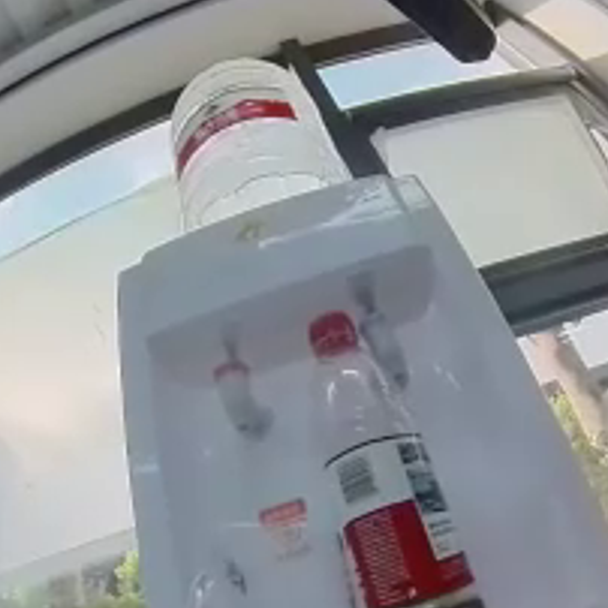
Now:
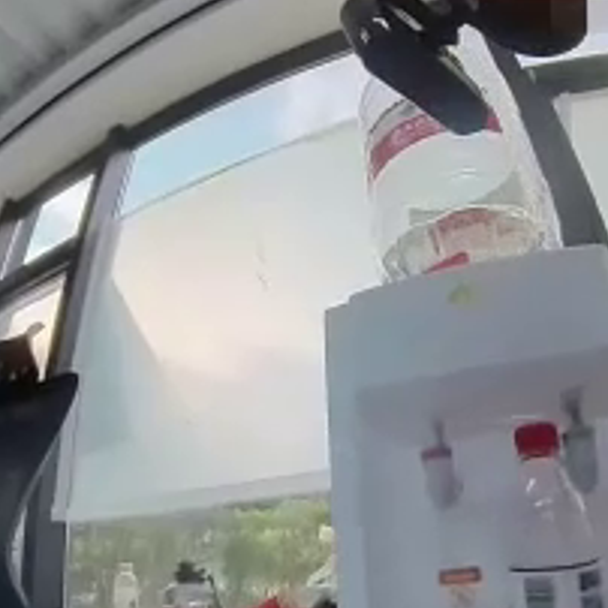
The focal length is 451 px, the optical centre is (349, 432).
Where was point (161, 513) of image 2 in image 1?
[9, 591]
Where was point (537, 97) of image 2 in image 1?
[353, 135]
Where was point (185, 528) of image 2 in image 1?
[34, 601]
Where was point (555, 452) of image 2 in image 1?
[356, 346]
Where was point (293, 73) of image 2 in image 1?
[127, 134]
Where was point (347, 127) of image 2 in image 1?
[169, 179]
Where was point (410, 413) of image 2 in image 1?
[205, 348]
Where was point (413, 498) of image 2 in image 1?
[218, 437]
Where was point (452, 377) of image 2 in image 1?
[245, 304]
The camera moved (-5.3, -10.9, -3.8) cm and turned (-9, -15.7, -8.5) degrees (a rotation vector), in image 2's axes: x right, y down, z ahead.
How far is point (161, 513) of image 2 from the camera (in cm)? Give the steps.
In image 1: (9, 591)
Lens distortion: too large to triangulate
Depth ≈ 121.0 cm
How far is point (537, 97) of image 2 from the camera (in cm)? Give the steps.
In image 1: (353, 135)
Lens distortion: too large to triangulate
Depth ≈ 104.4 cm
